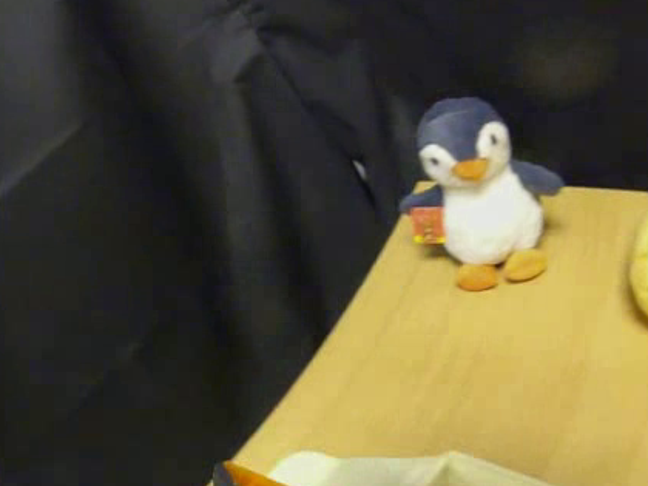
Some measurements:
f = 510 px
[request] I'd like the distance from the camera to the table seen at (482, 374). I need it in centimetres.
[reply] 50.8 centimetres.
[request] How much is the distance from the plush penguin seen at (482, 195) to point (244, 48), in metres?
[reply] 0.516 metres.
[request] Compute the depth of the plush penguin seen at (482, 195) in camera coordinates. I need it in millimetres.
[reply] 533 millimetres.
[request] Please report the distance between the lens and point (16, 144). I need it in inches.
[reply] 24.7 inches.
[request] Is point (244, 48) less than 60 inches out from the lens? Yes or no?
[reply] Yes.
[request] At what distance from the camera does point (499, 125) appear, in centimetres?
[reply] 50.2 centimetres.
